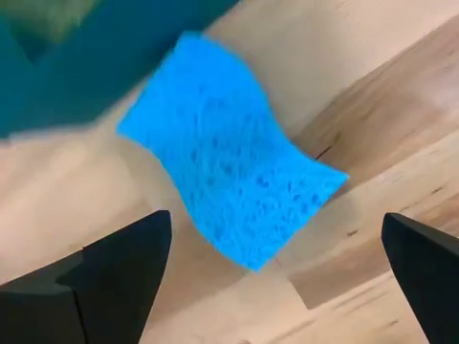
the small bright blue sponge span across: 2.4 in
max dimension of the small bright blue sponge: 4.2 in
